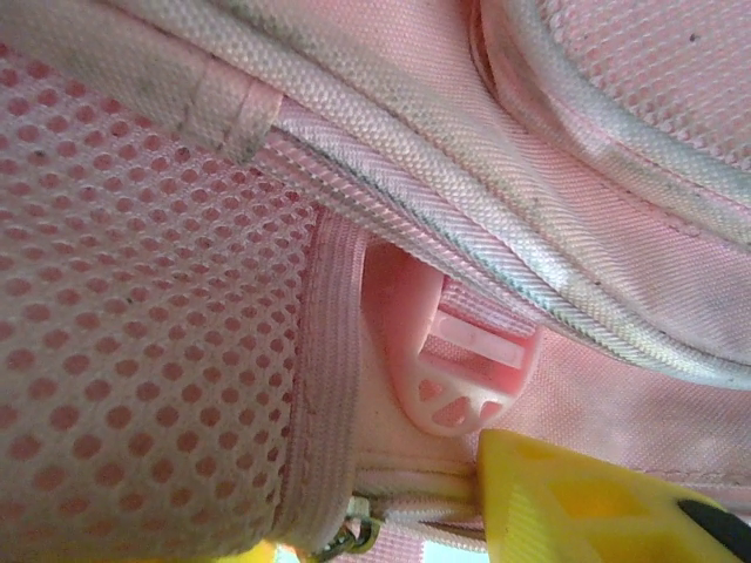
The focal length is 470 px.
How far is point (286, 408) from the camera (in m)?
0.061
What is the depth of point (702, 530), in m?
0.058
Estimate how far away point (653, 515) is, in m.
0.062
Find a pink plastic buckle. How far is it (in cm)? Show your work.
Position in the image: (458, 372)
Endpoints: (384, 323), (513, 399)
Span in the image = √((513 - 384)² + (399 - 323)²) = 150 px
Real span ≈ 2.7 cm
Distance = focal length × real span / span in the image = 470 × 2.7 / 150 = 8.5 cm
